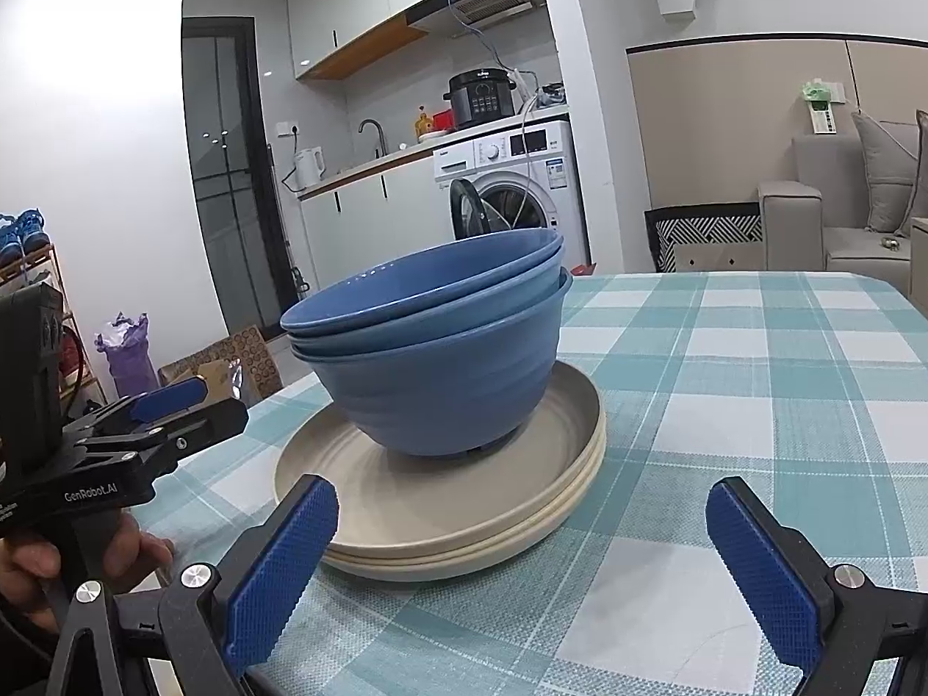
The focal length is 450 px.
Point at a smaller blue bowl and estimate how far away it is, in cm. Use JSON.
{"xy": [478, 309], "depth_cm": 18.4}
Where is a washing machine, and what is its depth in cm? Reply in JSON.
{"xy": [523, 173], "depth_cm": 159.2}
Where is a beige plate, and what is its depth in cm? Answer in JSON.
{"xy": [400, 508], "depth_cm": 22.3}
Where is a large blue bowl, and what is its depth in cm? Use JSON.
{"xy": [450, 395], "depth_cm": 20.3}
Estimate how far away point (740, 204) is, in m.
1.738
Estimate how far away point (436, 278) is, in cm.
32.1
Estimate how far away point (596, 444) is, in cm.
20.8
